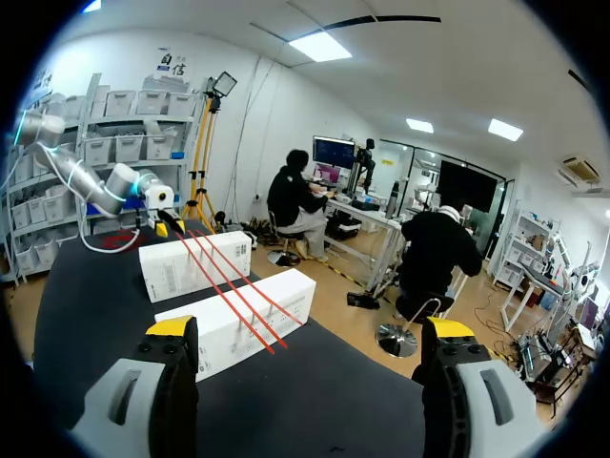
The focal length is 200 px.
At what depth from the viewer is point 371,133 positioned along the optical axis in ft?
16.426

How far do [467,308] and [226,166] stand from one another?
11.905 feet

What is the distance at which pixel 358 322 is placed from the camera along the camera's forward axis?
149.9 centimetres

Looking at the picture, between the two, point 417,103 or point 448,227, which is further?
point 417,103

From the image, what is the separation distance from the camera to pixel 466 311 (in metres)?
1.743

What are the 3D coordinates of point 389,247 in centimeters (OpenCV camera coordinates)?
(72.1, 12.8, 173.9)

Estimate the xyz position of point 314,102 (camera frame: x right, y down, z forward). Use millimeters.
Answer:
(66, -2370, 3092)

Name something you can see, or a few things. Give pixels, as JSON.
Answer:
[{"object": "red tapes", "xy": [233, 288]}]

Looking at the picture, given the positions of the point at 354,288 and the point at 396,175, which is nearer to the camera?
the point at 354,288

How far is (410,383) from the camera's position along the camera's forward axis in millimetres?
270

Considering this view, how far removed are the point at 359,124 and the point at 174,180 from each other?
4.348 metres

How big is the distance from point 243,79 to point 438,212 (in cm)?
274.0

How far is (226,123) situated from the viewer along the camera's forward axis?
214.9cm

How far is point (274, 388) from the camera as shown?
24.3 centimetres

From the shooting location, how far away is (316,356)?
0.323 meters

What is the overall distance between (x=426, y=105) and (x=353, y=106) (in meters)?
1.822

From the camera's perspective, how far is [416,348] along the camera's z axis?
3.996ft

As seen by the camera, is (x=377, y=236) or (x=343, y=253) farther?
(x=377, y=236)
